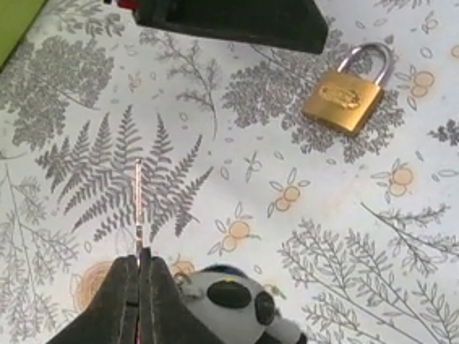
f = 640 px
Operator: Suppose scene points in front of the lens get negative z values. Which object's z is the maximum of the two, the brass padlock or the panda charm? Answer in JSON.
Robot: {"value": "the panda charm"}
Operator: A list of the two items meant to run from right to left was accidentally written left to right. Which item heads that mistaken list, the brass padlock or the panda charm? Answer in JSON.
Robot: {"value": "the panda charm"}
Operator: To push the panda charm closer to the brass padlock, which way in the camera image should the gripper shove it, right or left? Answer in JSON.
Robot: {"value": "right"}
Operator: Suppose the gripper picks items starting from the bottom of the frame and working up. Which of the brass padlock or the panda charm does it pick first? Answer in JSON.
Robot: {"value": "the panda charm"}
